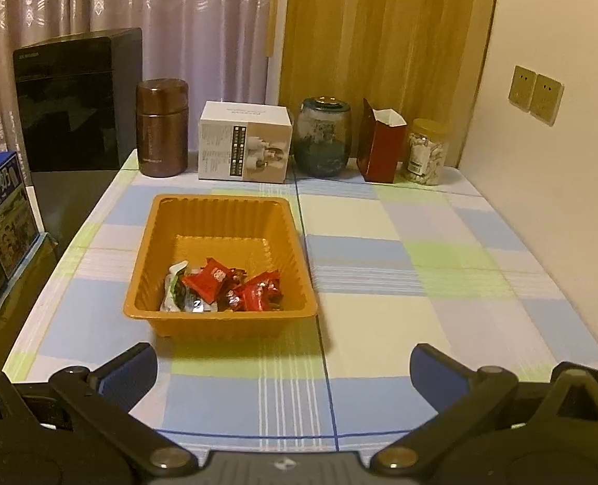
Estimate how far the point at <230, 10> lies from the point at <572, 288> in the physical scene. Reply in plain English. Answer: In the real scene, the point at <572, 288> and the point at <230, 10> are separated by 1.552 m, point to point.
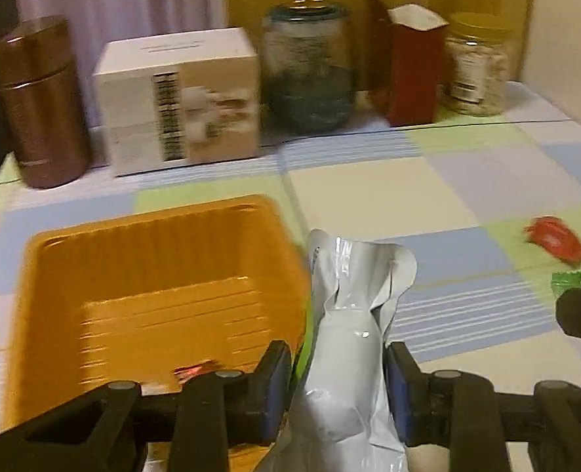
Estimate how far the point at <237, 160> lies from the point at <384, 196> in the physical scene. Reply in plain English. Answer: In the real scene, the point at <384, 196> and the point at <237, 160> are separated by 0.187 m, point to point.
